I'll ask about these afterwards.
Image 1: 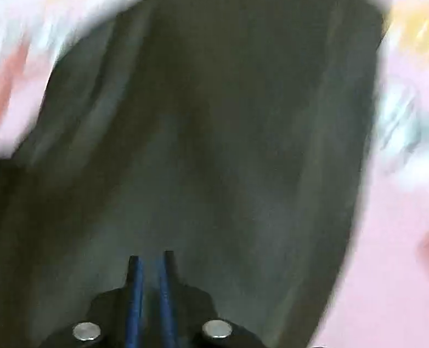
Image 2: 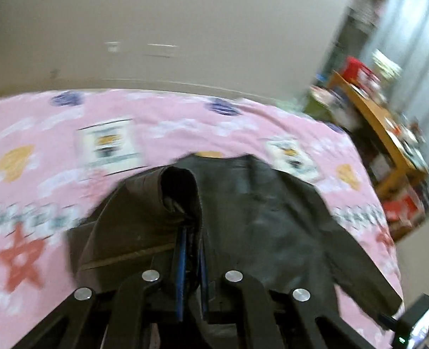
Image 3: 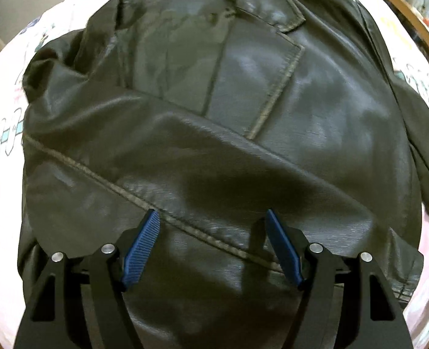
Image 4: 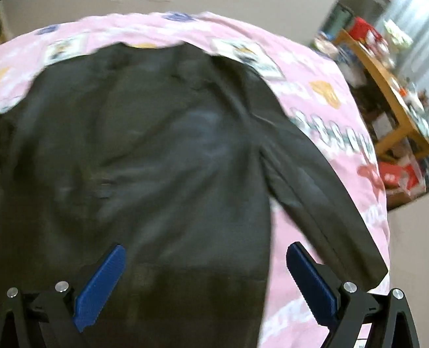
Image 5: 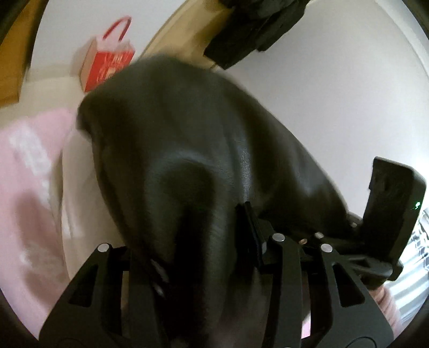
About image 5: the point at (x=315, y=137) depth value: 1.406 m
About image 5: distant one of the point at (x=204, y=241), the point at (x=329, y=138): The point at (x=329, y=138)
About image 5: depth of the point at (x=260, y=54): 1.374 m
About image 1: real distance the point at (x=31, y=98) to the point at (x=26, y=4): 0.308 m
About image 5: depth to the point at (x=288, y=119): 1.486 m
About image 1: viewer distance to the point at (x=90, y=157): 0.215 m
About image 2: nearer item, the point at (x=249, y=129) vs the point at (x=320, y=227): The point at (x=320, y=227)
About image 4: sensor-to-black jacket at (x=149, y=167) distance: 0.303 m
